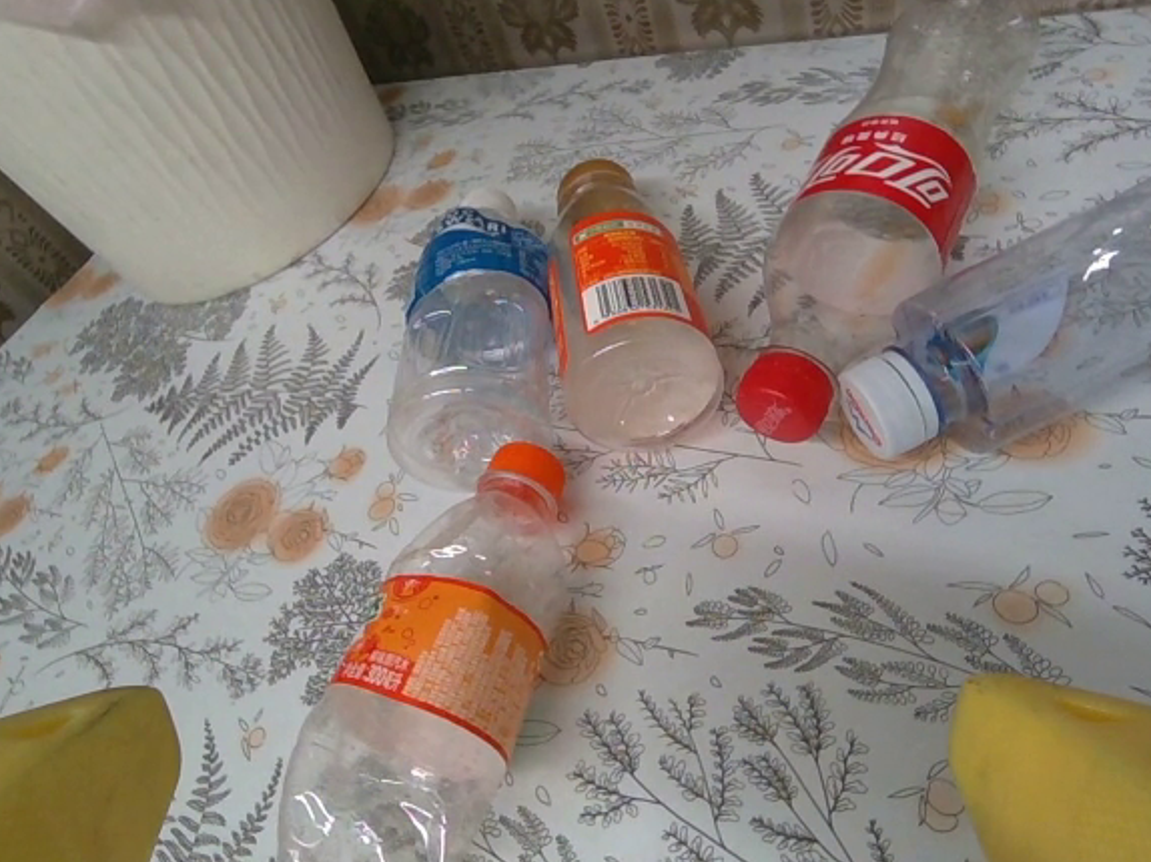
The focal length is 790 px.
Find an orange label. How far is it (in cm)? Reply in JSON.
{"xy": [448, 650], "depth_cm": 22.8}
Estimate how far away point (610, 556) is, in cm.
28.8
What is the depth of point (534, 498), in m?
0.287
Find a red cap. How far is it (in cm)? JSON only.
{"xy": [785, 391], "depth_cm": 25.3}
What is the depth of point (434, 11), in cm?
61.3
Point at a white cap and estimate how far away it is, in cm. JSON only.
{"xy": [889, 405], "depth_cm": 24.1}
